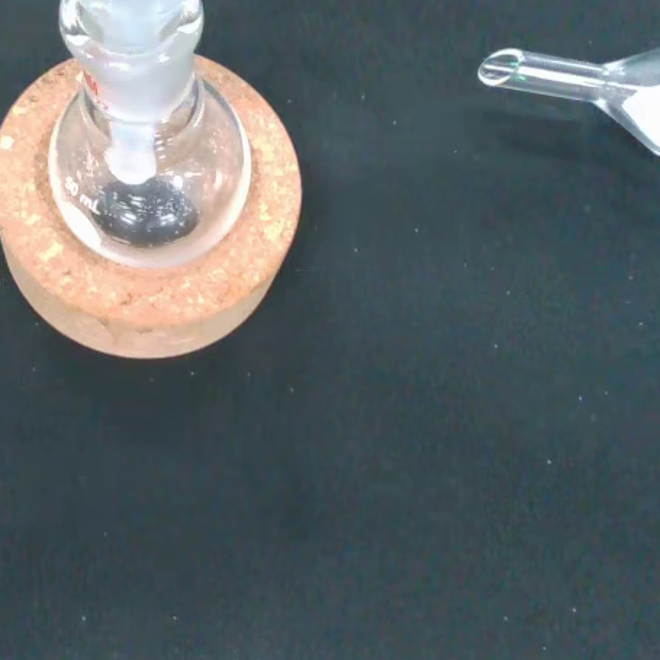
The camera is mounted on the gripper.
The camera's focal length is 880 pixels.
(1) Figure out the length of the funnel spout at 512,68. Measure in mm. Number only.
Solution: 37
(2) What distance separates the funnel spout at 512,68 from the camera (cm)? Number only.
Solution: 27
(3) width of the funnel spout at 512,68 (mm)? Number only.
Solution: 11
